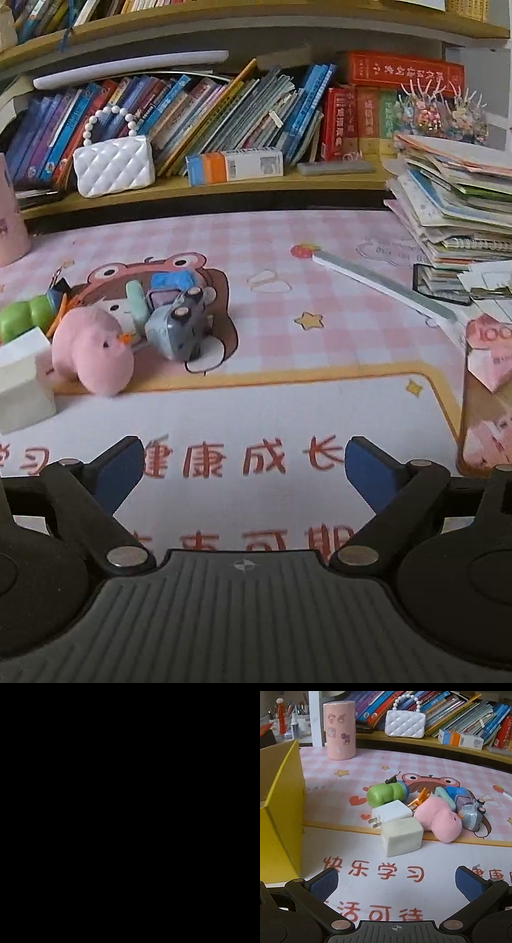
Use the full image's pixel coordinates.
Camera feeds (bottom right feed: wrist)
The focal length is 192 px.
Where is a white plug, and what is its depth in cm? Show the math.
Position in the image: (391, 814)
Edges: (371, 818), (408, 807)
Apparent size = sqrt((408 - 371)^2 + (818 - 807)^2) = 39 px
Real size ≈ 6.1 cm
Depth = focal length * real size / apparent size = 192 * 6.1 / 39 = 30.0 cm
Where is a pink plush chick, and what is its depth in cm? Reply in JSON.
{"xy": [438, 821], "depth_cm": 27.8}
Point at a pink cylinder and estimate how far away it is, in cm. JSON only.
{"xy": [339, 730], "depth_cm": 43.9}
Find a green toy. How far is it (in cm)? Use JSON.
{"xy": [386, 796], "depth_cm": 31.8}
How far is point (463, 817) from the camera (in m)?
0.309
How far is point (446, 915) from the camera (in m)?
0.204
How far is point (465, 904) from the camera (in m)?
0.214
